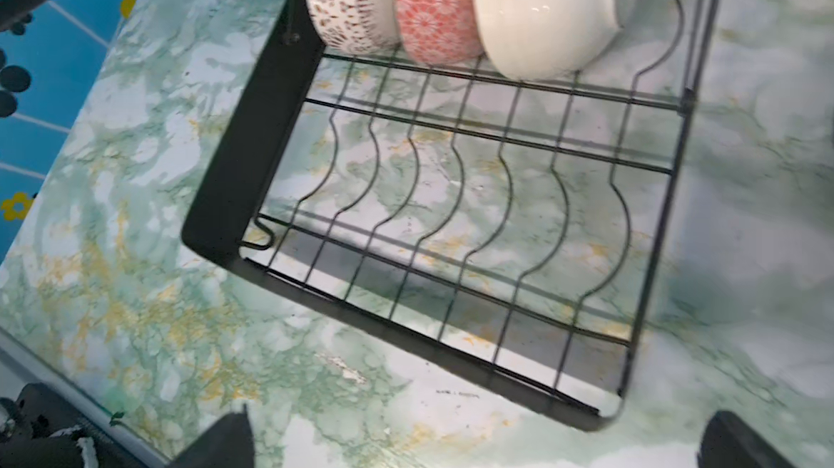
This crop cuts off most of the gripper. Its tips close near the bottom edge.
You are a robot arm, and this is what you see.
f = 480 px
fingertips to the dish rack at 448,202 along approach axis ... 8.7in.
the dish rack at 448,202 left-right relation to gripper ... Left.
